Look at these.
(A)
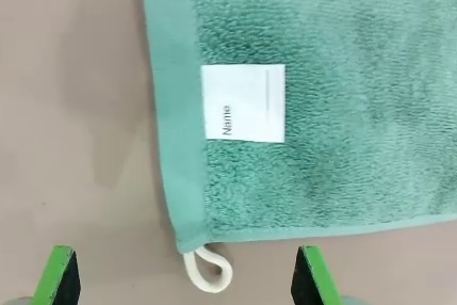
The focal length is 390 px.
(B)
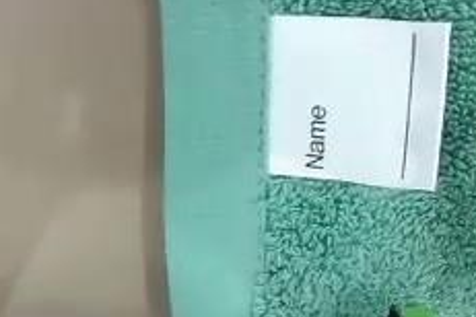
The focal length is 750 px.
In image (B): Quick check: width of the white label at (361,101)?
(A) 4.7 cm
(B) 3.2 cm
(B) 3.2 cm
